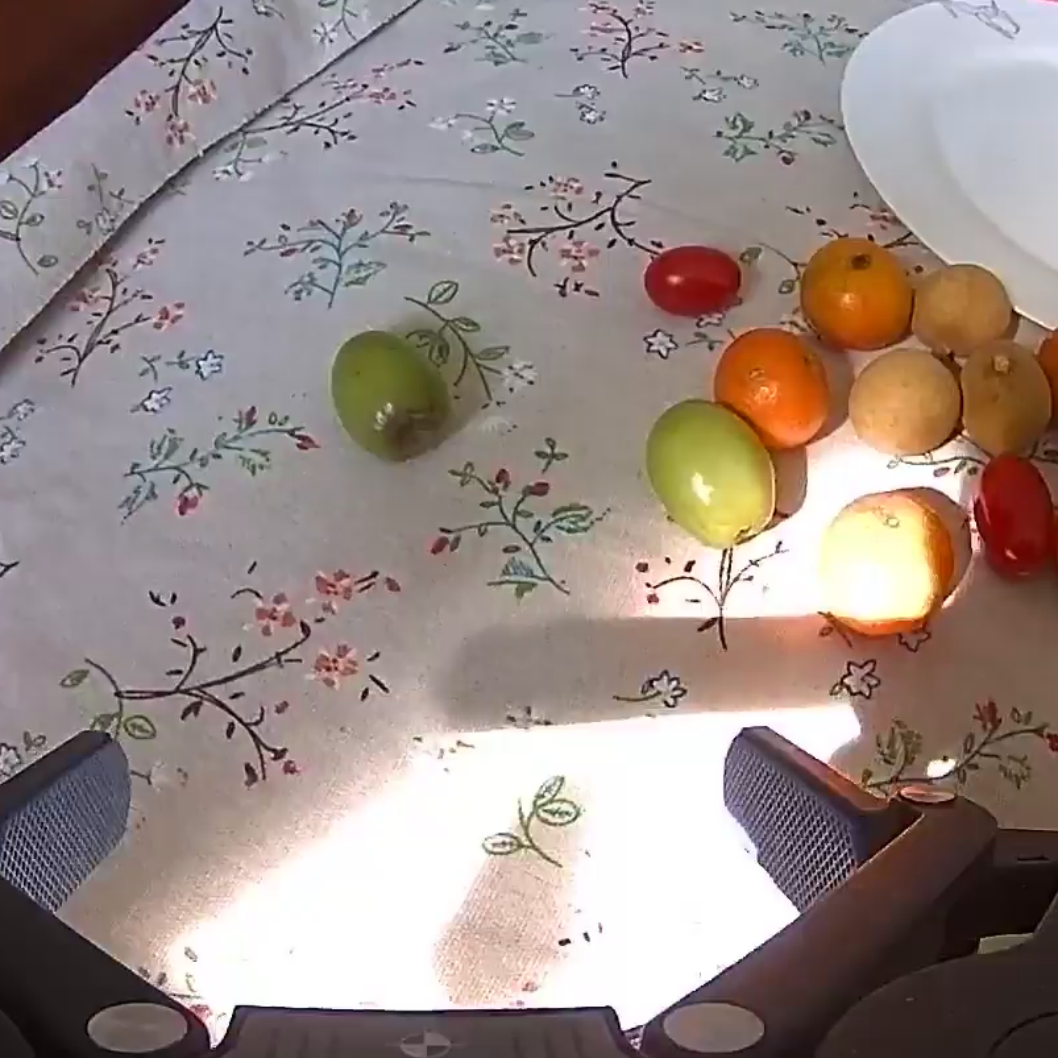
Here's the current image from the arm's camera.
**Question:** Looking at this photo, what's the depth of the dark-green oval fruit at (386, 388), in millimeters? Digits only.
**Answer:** 242

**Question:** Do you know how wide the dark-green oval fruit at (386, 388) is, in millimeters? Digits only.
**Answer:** 34

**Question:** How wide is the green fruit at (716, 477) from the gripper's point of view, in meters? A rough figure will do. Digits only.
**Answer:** 0.03

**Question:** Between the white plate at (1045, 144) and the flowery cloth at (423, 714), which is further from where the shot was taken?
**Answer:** white plate

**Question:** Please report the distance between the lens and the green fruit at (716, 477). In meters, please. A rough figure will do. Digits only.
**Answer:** 0.22

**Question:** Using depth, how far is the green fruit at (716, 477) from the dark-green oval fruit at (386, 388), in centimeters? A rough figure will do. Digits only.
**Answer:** 8

